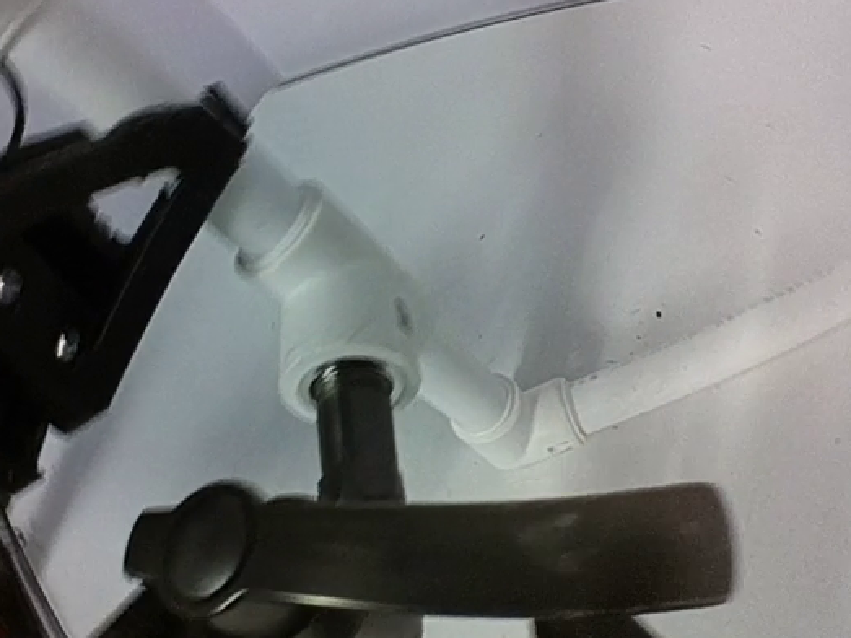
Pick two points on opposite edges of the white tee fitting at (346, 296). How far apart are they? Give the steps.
True span ~ 4.0 cm
Opposite edges: (281, 318), (409, 275)
Apparent span = sqrt((409 - 281)**2 + (318 - 275)**2) = 135 px
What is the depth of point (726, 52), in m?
0.314
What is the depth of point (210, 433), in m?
0.418
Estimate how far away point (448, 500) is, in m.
0.270
